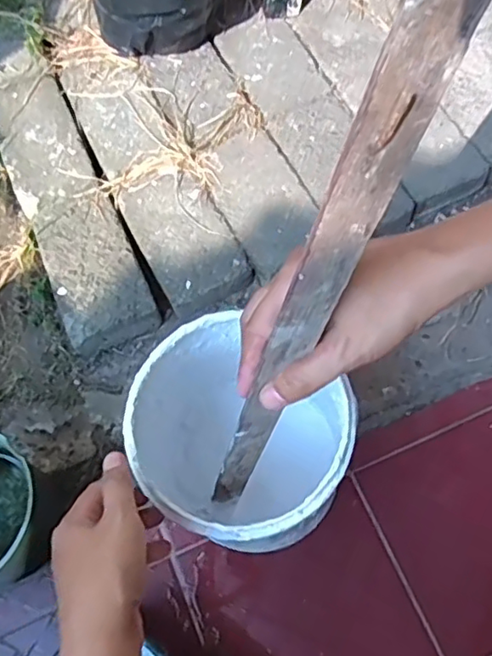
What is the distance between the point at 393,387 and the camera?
679 mm

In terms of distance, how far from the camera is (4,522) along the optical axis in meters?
0.623

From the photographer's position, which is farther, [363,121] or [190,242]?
[190,242]

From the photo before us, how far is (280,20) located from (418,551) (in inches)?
29.09

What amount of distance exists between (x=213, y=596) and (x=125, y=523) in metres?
0.265

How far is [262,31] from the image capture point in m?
0.868

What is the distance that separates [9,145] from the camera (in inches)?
31.90

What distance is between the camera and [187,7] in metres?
0.737

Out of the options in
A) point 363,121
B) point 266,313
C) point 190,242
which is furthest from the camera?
point 190,242

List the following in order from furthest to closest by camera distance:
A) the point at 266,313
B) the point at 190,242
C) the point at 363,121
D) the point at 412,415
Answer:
1. the point at 190,242
2. the point at 412,415
3. the point at 266,313
4. the point at 363,121

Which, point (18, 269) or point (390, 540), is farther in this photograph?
point (18, 269)

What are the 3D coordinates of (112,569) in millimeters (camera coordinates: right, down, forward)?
(-80, 145, 362)

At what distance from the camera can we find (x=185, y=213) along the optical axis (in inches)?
29.52

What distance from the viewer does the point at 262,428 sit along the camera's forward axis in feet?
1.374

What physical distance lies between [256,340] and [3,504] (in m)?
0.413

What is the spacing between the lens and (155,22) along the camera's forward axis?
0.780 metres

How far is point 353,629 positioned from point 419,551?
0.100 metres

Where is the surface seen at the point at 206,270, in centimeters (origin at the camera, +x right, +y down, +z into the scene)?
(-4.7, -6.9, 71.0)

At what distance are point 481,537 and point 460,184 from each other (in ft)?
1.354

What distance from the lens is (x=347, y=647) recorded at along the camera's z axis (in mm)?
584

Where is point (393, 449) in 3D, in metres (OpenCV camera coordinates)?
(0.159, 0.130, 0.642)

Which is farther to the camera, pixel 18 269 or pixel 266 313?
pixel 18 269

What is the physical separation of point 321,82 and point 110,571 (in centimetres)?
69.9
